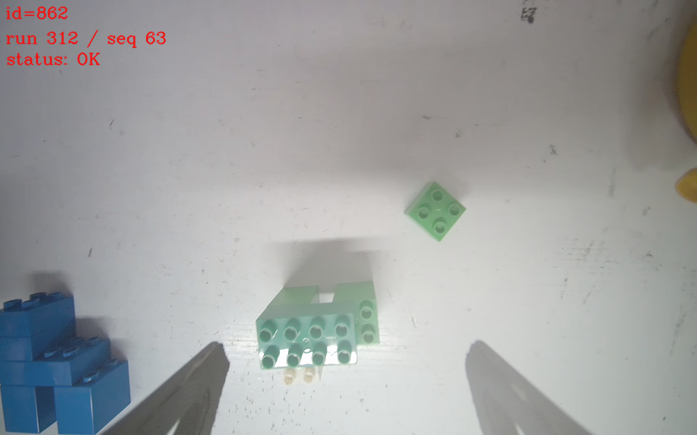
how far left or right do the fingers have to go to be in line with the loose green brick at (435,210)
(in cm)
Maybe 6.6cm right.
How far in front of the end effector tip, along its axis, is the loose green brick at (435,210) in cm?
That'd be 10.7cm.
